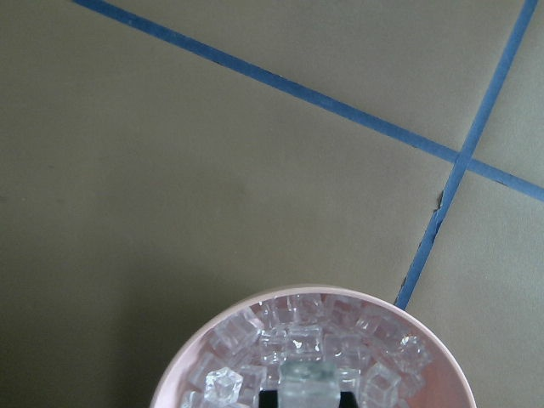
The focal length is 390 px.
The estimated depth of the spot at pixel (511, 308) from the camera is 33.2 centimetres.
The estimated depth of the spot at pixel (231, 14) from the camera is 31.5 centimetres.
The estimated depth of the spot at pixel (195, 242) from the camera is 32.5 centimetres.
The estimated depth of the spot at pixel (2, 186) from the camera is 31.9 centimetres.
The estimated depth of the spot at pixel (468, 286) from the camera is 33.0 centimetres.
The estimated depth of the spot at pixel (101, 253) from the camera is 32.4 centimetres.
